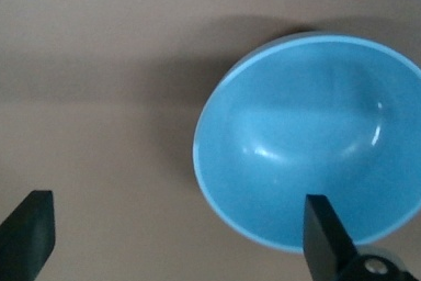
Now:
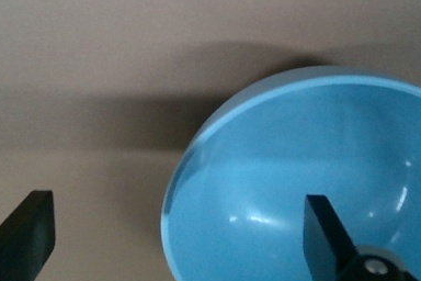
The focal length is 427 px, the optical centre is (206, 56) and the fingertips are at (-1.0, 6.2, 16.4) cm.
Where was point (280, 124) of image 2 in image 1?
[282, 79]
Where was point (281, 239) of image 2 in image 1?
[283, 171]
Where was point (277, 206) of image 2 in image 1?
[280, 146]
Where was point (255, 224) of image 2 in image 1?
[263, 158]
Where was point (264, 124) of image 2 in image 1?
[270, 79]
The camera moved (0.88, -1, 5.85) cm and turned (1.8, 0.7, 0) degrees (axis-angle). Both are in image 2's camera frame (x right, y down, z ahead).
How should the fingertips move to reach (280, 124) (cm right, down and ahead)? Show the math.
Same point in image 1: (282, 79)
Lens distortion: small
Without the rotation = (282, 79) rotated by (-1.8, -0.7, 0) degrees = (277, 92)
Shift in y = 92 - 124 = -32 px
Pixels from centre = 92 - 56 = 36 px
Depth = (focal length * move down - pixels from centre * move ahead) / shift = (427 * (-1) - 36 * 5.85) / (-32) = (-427 - 210.6) / (-32) = -637.6 / (-32) = 19.9 cm
Right of the camera = (x - centre x) * depth / focal length = (280 - 206) * 19.9 / 427 = 3.4 cm
Down from the camera = (y - centre y) * depth / focal length = (124 - 56) * 19.9 / 427 = 3.2 cm
Offset = (right, down, depth) - fingertips = (3.4, 3.2, 19.9) - (-1.0, 6.2, 16.4) = (4.4, -3.0, 3.5) cm
Would closing now pinch that exact spot? no
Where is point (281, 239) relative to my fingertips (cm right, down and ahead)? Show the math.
Same point in image 1: (283, 171)
Lens distortion: small
Without the rotation = (283, 171) rotated by (-1.8, -0.7, 0) degrees = (278, 185)
Shift in y = 185 - 239 = -54 px
Pixels from centre = 185 - 56 = 129 px
Depth = (focal length * move down - pixels from centre * move ahead) / shift = (427 * (-1) - 129 * 5.85) / (-54) = (-427 - 754.65) / (-54) = -1181.65 / (-54) = 21.9 cm
Right of the camera = (x - centre x) * depth / focal length = (281 - 206) * 21.9 / 427 = 3.8 cm
Down from the camera = (y - centre y) * depth / focal length = (239 - 56) * 21.9 / 427 = 9.4 cm
Offset = (right, down, depth) - fingertips = (3.8, 9.4, 21.9) - (-1.0, 6.2, 16.4) = (4.8, 3.2, 5.5) cm
Would closing now pinch that exact spot? no
